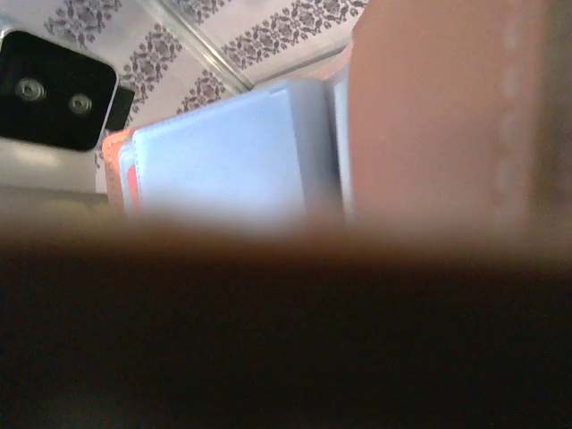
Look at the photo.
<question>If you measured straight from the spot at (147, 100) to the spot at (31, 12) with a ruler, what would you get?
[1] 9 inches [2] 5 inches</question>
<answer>1</answer>
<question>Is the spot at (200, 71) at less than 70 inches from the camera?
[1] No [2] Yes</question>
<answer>2</answer>
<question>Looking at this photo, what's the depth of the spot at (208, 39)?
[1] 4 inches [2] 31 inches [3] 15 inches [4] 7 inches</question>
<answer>2</answer>
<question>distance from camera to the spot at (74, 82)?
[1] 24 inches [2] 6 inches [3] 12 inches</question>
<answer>2</answer>
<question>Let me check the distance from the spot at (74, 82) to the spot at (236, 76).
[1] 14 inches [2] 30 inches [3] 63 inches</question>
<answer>2</answer>
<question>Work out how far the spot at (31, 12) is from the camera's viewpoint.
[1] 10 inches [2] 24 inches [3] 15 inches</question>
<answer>2</answer>
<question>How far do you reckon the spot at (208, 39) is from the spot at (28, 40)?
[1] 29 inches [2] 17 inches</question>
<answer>1</answer>
